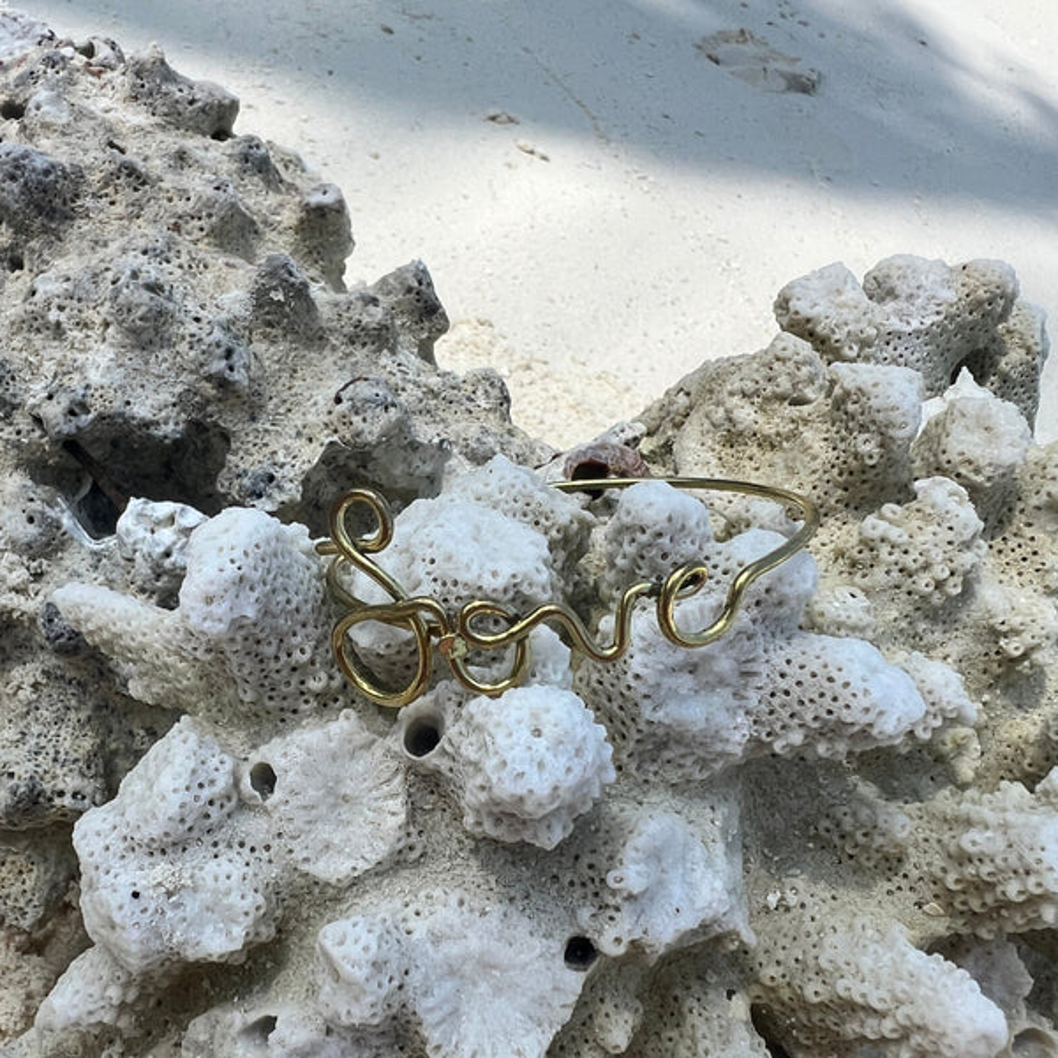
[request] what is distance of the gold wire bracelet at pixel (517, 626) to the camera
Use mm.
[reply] 205 millimeters
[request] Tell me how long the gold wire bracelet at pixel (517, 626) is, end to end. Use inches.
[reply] 2.5 inches
